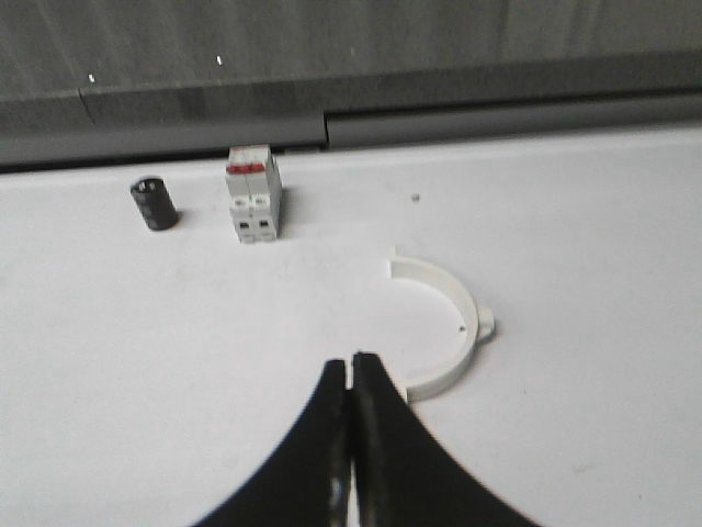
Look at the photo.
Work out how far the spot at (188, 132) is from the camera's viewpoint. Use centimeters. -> Around 56.1 centimeters
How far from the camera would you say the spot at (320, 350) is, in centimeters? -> Around 40.3 centimeters
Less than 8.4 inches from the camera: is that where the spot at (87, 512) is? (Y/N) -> N
